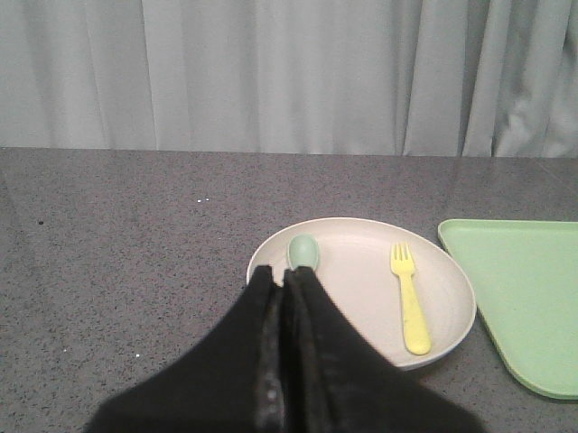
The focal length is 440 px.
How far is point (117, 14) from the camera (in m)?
0.690
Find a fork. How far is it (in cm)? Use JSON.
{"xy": [408, 302], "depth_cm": 44.1}
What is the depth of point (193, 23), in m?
0.697
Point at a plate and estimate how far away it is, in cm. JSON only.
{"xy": [361, 299], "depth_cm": 46.2}
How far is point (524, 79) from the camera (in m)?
0.752
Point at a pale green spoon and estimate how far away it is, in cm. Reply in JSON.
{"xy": [304, 252], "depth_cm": 49.8}
